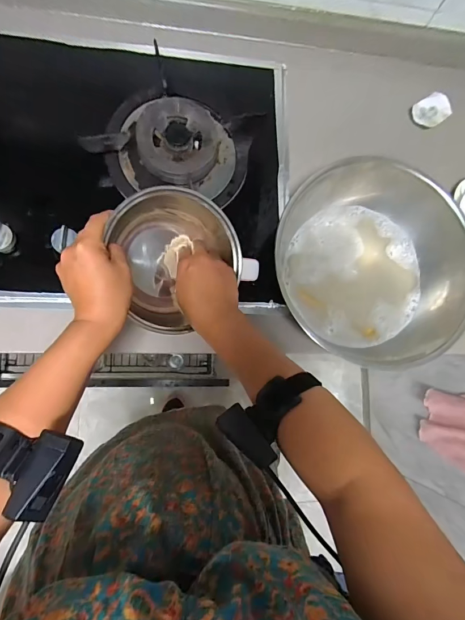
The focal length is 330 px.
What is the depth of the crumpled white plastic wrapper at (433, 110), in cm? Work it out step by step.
Endpoints: (412, 122), (449, 101)
Real size ~ 8.3 cm
Size in pixels = sqrt((449 - 412)**2 + (122 - 101)**2) = 43 px
Depth = focal length * real size / size in pixels = 330 * 8.3 / 43 = 63.7 cm
